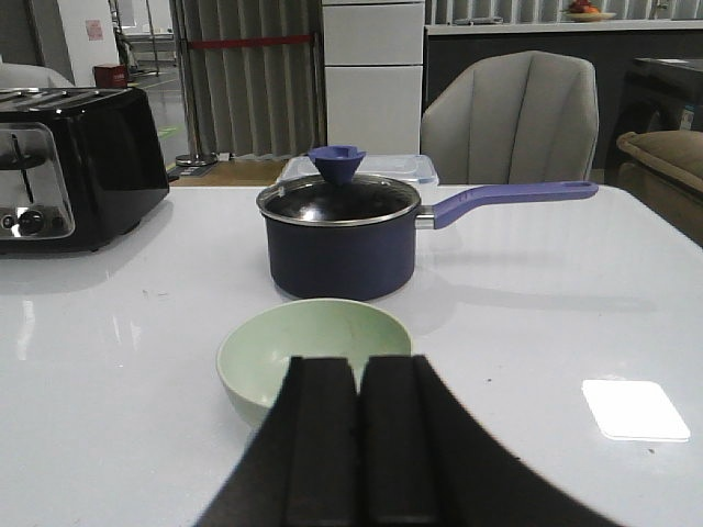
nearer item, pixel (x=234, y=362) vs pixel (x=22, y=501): Pixel (x=22, y=501)
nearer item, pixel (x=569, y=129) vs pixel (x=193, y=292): Pixel (x=193, y=292)
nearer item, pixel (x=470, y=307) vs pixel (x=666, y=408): Pixel (x=666, y=408)
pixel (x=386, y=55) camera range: 317 cm
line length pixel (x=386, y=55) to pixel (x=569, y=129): 199 cm
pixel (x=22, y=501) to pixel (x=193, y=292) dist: 27 cm
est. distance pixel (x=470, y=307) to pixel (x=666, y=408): 18 cm
